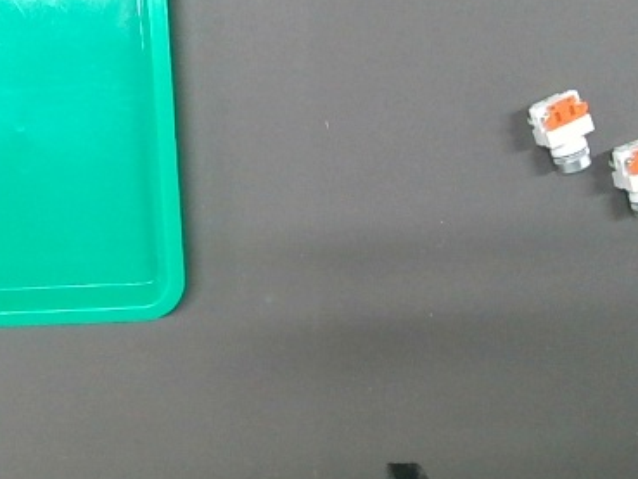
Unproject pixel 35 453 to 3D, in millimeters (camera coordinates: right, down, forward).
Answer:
(-271, 206, 607)

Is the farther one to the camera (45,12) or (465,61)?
(465,61)

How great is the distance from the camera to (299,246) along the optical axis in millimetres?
589

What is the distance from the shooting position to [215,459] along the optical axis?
2.075ft

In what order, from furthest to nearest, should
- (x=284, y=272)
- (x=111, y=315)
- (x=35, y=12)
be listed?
(x=284, y=272) → (x=111, y=315) → (x=35, y=12)

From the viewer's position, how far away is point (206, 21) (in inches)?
20.90

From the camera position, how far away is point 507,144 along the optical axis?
591 mm

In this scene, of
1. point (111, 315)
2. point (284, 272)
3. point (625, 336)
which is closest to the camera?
point (111, 315)

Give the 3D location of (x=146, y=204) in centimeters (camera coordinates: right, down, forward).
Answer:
(-14.8, -3.0, 56.0)

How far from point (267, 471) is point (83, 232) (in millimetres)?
289

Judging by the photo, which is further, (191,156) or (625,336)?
(625,336)

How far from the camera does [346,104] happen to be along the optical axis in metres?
0.563

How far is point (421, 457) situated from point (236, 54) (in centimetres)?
41.4

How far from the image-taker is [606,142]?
1.977 ft

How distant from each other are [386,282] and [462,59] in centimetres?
19.8

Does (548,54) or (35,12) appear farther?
(548,54)

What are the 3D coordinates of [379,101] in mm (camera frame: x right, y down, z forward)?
(48, -114, 566)

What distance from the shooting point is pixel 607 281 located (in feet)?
2.088

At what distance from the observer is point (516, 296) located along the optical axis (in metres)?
0.629

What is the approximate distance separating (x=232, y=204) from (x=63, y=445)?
0.934 ft

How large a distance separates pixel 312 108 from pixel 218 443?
1.062ft

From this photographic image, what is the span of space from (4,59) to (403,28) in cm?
32.3

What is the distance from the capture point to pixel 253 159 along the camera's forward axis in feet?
1.852
